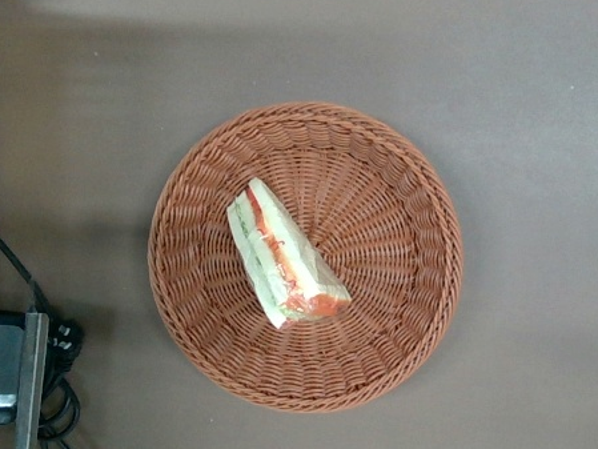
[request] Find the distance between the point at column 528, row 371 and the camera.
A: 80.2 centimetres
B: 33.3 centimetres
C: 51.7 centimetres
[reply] C
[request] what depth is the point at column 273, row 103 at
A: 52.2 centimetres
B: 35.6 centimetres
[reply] A
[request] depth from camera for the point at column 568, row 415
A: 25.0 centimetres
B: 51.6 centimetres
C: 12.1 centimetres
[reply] B
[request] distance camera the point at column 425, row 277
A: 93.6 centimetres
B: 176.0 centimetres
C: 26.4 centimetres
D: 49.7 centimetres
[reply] D
